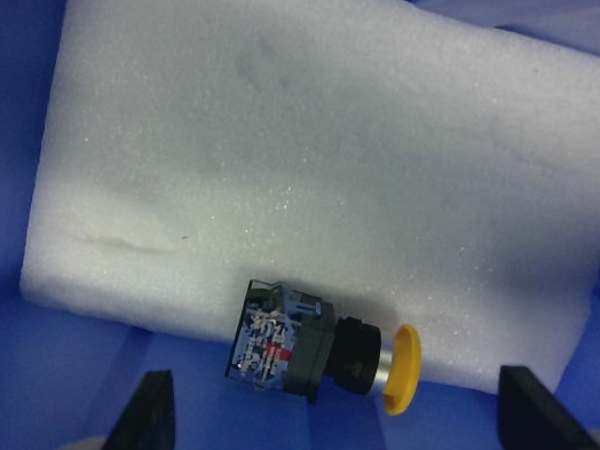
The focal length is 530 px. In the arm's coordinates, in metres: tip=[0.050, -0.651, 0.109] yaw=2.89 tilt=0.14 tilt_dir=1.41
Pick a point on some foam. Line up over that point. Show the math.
Foam: at (322, 143)
Where the gripper would land: (315, 272)
Gap right in the picture ≈ 0.002 m
Gap up in the picture ≈ 0.059 m
Picture right, in the arm's axes = (cos(yaw), sin(yaw)) = (cos(2.89), sin(2.89)) = (-0.969, 0.249)
Picture up, in the arm's axes = (-sin(yaw), cos(yaw)) = (-0.249, -0.969)
Move = gap right · picture right + gap up · picture up = 0.002 · (-0.969, 0.249) + 0.059 · (-0.249, -0.969) = (-0.017, -0.057) m
New position = tip + move = (0.050, -0.651) + (-0.017, -0.057) = (0.033, -0.708) m
Length of the move = √((-0.017)² + (-0.057)²) = 0.059 m
Lined up before the move (within 0.02 m)? 0.059 ≥ 0.02, so no
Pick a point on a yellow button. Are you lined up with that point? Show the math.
Yellow button: at (322, 349)
Where the gripper would land: (315, 272)
Gap right in the picture ≈ 0.001 m
Gap up in the picture ≈ -0.020 m
Picture right, in the arm's axes = (cos(yaw), sin(yaw)) = (cos(2.89), sin(2.89)) = (-0.969, 0.249)
Picture up, in the arm's axes = (-sin(yaw), cos(yaw)) = (-0.249, -0.969)
Move = gap right · picture right + gap up · picture up = 0.001 · (-0.969, 0.249) + (-0.020) · (-0.249, -0.969) = (0.004, 0.020) m
New position = tip + move = (0.050, -0.651) + (0.004, 0.020) = (0.054, -0.631) m
Length of the move = √(0.004² + 0.020²) = 0.02040 m
Lined up (within 0.02 m)? 0.02040 ≥ 0.02, so no
